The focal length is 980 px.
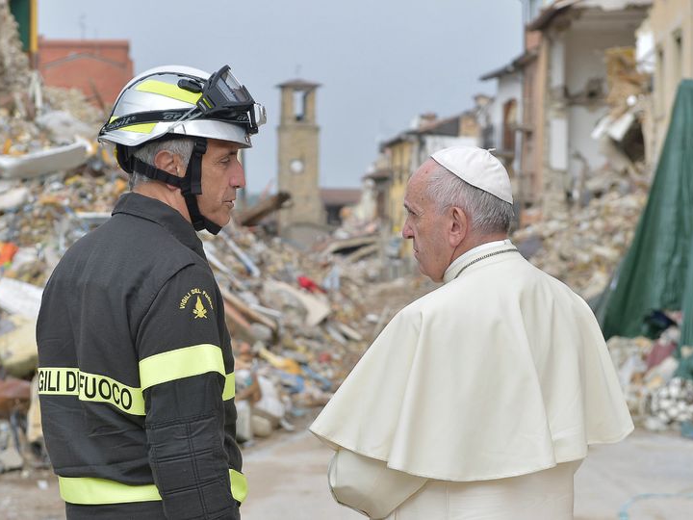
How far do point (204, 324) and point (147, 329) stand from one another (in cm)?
13

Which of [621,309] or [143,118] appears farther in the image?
[621,309]

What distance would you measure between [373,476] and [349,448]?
0.10 meters

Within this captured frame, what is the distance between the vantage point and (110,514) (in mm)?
2337

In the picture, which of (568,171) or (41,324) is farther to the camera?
(568,171)

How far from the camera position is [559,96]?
36.3 metres

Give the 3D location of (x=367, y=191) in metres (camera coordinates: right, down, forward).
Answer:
(1.55, -5.15, 73.42)

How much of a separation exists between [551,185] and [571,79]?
400 centimetres

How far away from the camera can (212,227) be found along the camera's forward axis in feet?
8.63

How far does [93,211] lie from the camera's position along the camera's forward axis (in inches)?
548

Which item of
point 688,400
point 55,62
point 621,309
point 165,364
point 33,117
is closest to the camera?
point 165,364

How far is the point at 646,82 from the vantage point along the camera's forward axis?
85.1 ft

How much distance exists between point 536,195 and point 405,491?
116 feet

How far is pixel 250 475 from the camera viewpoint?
7.97 meters

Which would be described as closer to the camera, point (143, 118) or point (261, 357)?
point (143, 118)

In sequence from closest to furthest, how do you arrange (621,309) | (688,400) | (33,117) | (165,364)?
(165,364) < (688,400) < (621,309) < (33,117)

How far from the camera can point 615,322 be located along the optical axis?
11965mm

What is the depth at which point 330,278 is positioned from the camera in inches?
956

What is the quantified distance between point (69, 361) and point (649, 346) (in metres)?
10.6

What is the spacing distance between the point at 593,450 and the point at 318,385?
4.43 metres

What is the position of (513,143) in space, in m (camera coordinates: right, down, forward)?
(6.92, -4.81, 40.80)

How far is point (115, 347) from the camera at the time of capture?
228 centimetres

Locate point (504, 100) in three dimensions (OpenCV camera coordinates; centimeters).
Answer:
(681, -686, 4236)
